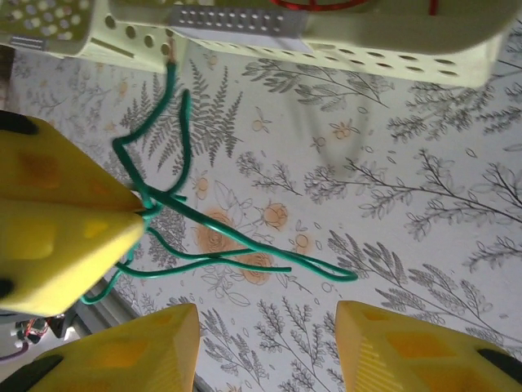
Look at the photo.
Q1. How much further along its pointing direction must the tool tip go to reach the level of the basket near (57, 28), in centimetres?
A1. 32.8cm

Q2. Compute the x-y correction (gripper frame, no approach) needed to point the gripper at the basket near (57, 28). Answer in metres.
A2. left: 0.227m and up: 0.092m

